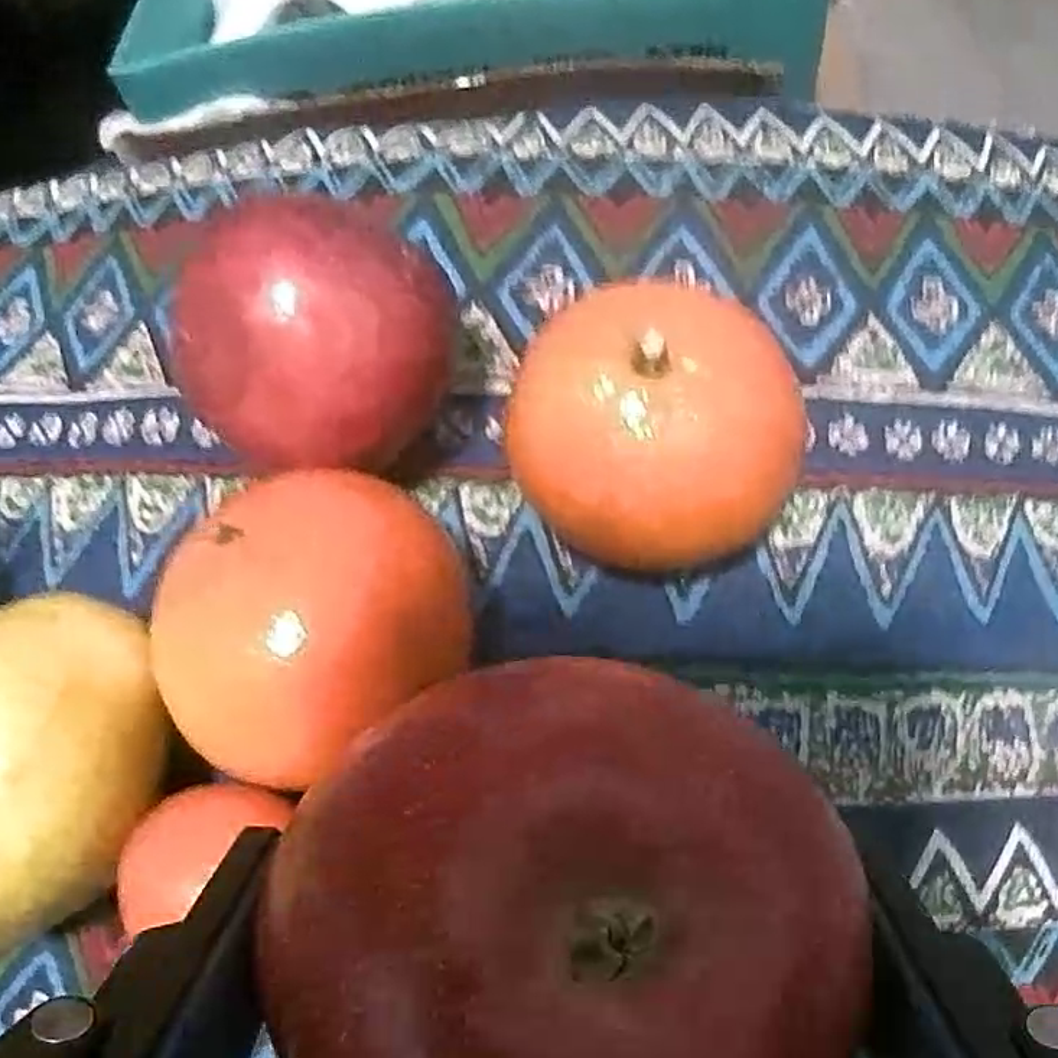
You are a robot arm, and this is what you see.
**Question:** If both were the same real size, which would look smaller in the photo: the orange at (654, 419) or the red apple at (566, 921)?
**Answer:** The orange

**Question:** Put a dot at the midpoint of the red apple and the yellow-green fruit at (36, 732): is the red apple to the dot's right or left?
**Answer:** Right

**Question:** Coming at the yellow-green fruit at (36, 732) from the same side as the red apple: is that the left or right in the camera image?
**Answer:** Right

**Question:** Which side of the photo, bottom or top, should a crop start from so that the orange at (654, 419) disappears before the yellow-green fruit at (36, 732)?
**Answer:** Top

